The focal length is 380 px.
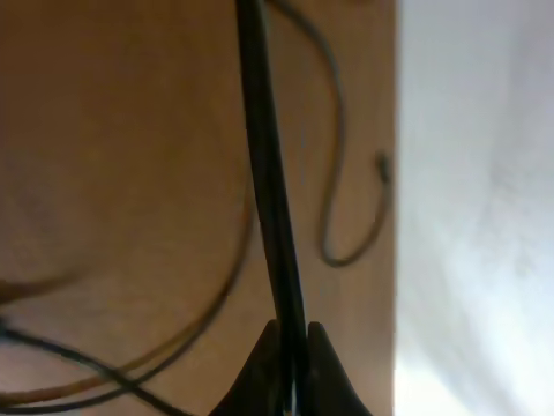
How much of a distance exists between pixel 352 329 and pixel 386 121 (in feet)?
1.005

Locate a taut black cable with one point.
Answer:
[267, 173]

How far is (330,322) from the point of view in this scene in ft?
1.613

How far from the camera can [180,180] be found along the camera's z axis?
0.256m

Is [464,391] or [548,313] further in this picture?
[464,391]

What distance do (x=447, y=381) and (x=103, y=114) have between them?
759 mm

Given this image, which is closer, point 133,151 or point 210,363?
point 133,151

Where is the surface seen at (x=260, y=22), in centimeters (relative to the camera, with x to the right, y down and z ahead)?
(-1.1, -13.0, 26.4)

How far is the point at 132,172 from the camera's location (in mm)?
230

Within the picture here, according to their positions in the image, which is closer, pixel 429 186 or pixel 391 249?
pixel 429 186

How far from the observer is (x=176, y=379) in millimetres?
311

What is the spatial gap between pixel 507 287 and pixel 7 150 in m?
0.548

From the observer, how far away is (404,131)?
0.461m

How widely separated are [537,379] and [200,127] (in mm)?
617

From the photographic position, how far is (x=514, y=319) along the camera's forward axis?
50.8cm

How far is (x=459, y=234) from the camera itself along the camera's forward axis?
489mm

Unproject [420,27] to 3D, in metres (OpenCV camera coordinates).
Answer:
(0.149, -0.187, 0.376)

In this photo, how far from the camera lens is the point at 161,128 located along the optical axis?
0.235 metres
